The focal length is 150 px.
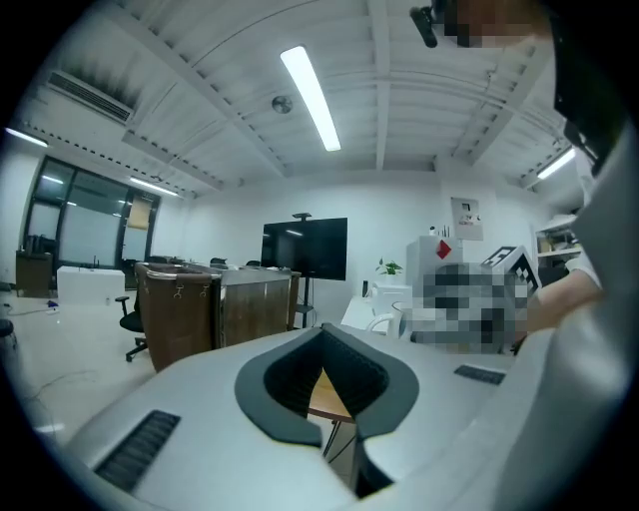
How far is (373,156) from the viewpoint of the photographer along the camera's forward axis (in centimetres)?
211.5

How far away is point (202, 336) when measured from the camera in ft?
1.85

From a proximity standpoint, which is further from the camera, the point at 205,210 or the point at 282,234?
the point at 205,210

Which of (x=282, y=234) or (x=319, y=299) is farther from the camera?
(x=319, y=299)

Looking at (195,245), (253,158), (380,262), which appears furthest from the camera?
(195,245)

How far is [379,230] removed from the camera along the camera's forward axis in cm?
210.6

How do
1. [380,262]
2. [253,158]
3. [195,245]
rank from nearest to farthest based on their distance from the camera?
[380,262]
[253,158]
[195,245]

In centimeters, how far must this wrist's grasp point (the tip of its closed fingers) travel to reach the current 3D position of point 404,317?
10.7

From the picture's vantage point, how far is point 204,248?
121.92 inches

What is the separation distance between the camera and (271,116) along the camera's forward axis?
146.5 cm

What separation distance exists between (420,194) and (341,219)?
1.40 m

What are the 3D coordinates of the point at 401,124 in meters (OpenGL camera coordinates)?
(1.014, 1.634, -1.427)

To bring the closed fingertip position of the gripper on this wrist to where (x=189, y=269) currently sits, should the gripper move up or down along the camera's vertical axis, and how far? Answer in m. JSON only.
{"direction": "down", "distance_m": 0.045}

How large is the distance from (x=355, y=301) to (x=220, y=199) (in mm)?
3690

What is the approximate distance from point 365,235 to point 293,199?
1399 mm

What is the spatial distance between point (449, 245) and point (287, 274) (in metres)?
1.69

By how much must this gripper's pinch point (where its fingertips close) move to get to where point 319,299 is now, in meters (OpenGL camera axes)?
(-0.048, -0.662, -2.130)

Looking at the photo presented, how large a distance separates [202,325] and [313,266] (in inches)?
51.46

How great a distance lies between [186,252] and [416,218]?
5308 millimetres

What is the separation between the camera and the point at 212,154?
2.05 meters

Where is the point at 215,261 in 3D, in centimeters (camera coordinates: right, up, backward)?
(-192.9, -16.2, -240.6)

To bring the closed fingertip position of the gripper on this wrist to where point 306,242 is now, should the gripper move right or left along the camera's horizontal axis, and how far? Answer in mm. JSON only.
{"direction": "left", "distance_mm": 200}

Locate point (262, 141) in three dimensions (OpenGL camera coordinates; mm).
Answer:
(-898, 1692, -1885)

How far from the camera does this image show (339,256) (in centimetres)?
166.1

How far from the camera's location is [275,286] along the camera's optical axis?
1.12 meters

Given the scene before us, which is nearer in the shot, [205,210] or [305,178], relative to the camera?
[305,178]

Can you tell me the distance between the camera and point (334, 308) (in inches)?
85.04
